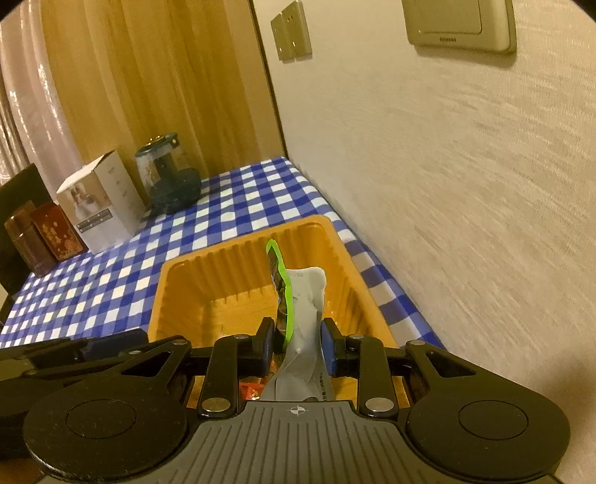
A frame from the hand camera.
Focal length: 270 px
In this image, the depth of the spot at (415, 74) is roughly 6.1 in.
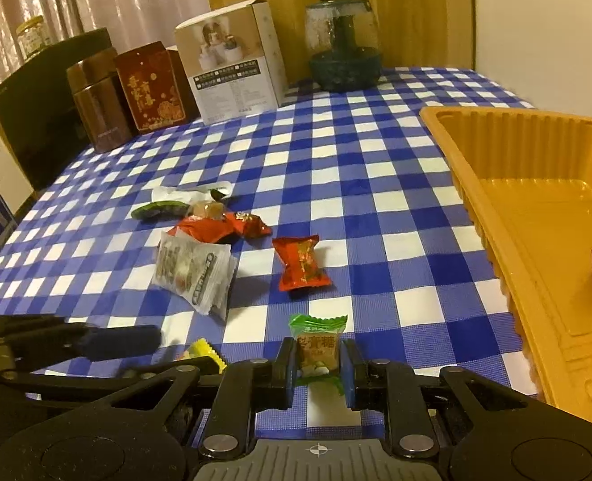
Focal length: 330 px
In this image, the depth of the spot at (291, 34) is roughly 21.4 in.
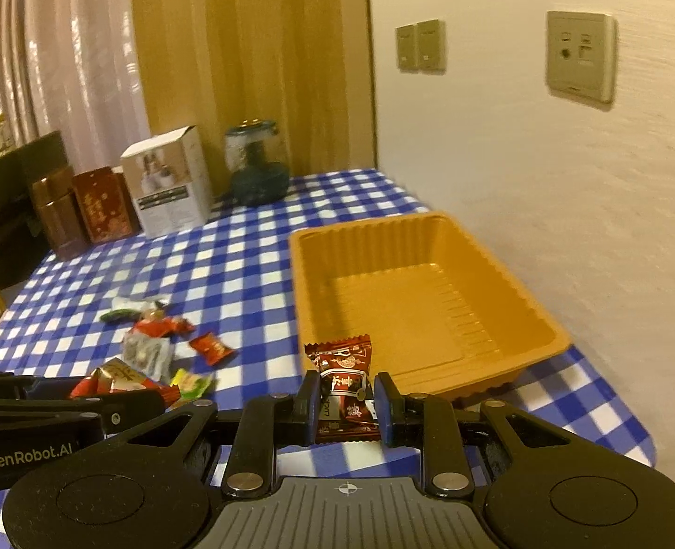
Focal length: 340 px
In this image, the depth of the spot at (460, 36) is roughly 15.1 in.
